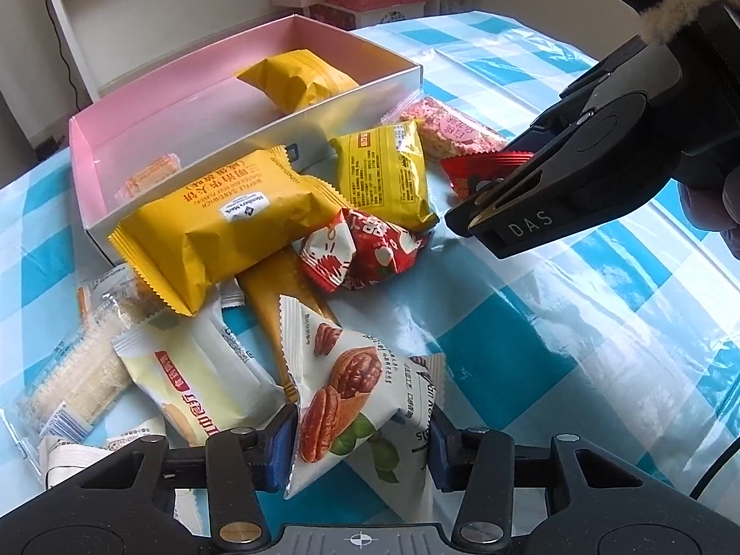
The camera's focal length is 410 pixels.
> I need the width of the flat yellow packet at pixel (x=385, y=175).
Around 5.0 centimetres.
> Say the depth of the large yellow waffle packet at pixel (x=218, y=221).
Around 17.3 centimetres.
> Who's farther from the camera here, the flat yellow packet at pixel (x=385, y=175) or the white pecan packet at pixel (x=349, y=400)?
The flat yellow packet.
